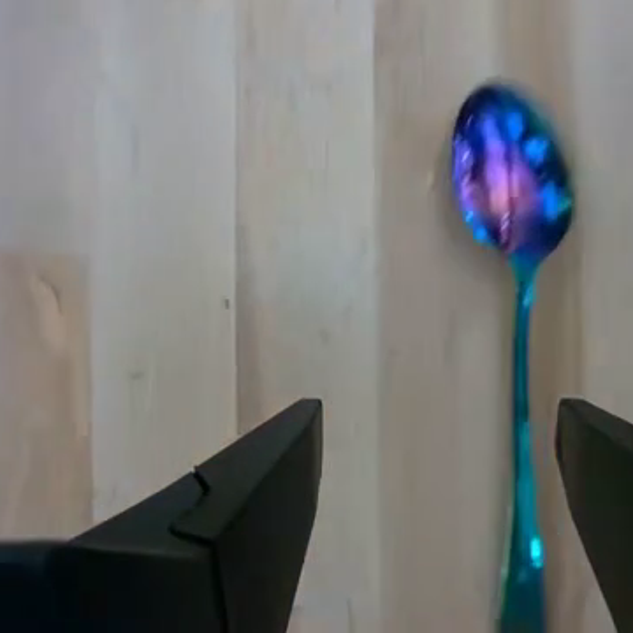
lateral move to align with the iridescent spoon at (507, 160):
2.9cm right.
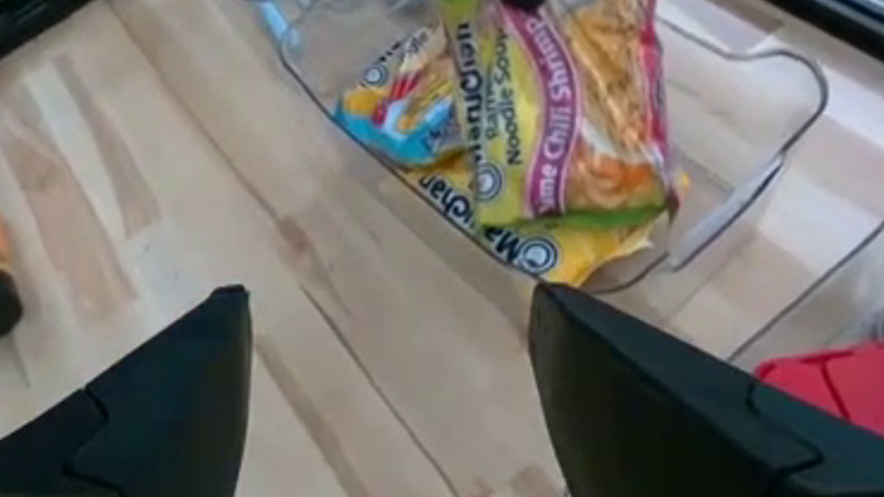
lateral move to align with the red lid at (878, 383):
19.2cm right.
